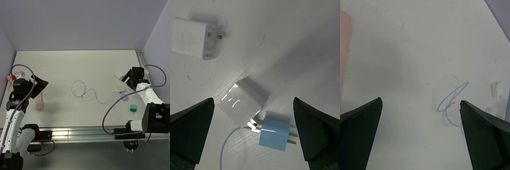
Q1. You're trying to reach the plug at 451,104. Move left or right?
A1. Right.

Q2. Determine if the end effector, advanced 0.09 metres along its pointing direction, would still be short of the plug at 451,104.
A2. Yep.

